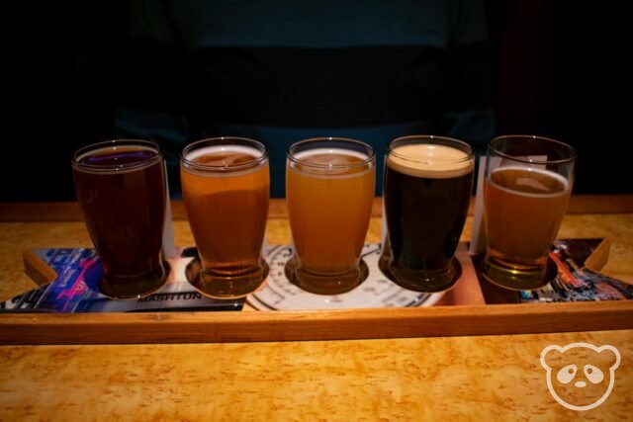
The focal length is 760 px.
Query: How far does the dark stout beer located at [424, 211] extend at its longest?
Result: 9.6cm
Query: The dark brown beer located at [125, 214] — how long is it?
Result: 9.9cm
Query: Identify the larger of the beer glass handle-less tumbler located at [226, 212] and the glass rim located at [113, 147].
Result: The beer glass handle-less tumbler
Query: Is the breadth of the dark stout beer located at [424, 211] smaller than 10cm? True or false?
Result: True
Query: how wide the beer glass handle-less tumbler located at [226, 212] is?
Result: 5.3cm
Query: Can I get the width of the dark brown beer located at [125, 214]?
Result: 5.3cm
